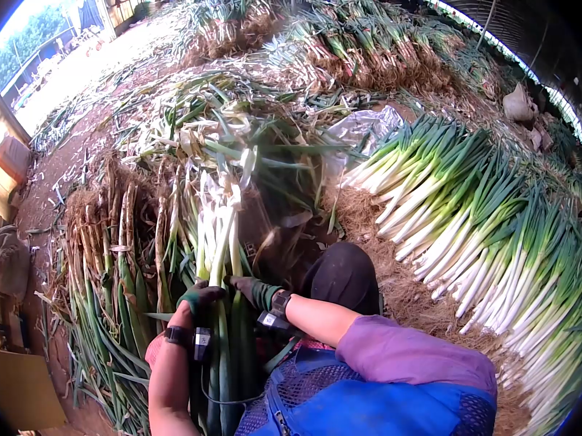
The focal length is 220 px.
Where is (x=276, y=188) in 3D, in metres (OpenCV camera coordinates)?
(-0.066, -0.134, 0.998)

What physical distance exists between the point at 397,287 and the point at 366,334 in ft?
1.95

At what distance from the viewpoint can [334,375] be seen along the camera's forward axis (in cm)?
25.9

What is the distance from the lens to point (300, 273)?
79.9 cm

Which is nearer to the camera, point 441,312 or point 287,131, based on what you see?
point 441,312

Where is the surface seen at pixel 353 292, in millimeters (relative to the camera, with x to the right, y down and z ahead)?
(136, 161, 452)

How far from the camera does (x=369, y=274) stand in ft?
1.59

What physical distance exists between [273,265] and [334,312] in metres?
0.48

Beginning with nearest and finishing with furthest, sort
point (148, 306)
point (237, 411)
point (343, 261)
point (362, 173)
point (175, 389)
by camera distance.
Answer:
1. point (175, 389)
2. point (237, 411)
3. point (343, 261)
4. point (148, 306)
5. point (362, 173)

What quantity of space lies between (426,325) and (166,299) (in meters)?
0.91

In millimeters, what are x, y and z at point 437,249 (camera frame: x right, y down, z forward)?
(574, 120, 733)

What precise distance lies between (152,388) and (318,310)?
1.156 feet

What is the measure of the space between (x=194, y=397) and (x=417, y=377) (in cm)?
38.5

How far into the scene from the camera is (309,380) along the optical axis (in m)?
0.26

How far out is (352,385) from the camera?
0.21m

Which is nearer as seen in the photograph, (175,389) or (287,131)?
(175,389)

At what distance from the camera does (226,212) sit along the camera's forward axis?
700 mm

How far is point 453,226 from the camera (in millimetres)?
753

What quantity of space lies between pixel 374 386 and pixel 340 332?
18.4cm

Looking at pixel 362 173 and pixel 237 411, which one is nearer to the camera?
pixel 237 411

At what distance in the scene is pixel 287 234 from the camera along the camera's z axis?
98.2 centimetres

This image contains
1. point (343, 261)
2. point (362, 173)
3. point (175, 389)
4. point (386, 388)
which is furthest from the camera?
point (362, 173)

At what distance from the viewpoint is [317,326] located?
399 millimetres
